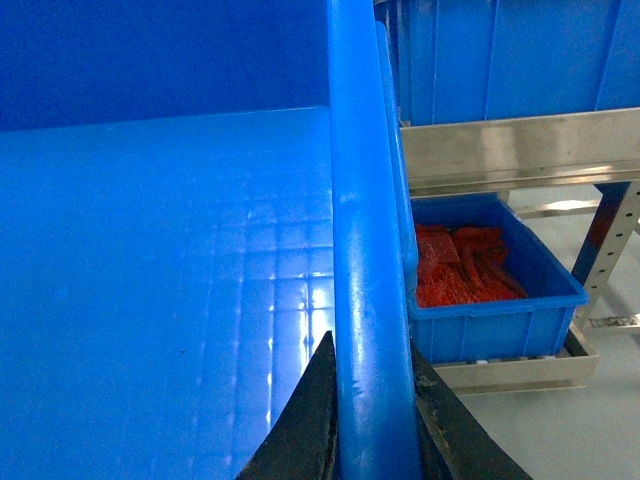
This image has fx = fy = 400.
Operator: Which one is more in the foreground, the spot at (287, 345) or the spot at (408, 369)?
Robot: The spot at (408, 369).
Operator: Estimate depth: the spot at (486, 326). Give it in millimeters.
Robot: Around 856 millimetres.
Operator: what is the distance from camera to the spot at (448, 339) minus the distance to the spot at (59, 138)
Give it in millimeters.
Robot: Around 560 millimetres.
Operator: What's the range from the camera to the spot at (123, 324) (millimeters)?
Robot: Around 250 millimetres.
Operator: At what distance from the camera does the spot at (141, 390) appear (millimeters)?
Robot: Around 232 millimetres.
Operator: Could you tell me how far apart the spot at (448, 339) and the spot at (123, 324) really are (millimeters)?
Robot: Around 759 millimetres.
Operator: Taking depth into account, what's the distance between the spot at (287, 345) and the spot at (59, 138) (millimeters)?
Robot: Around 255 millimetres.
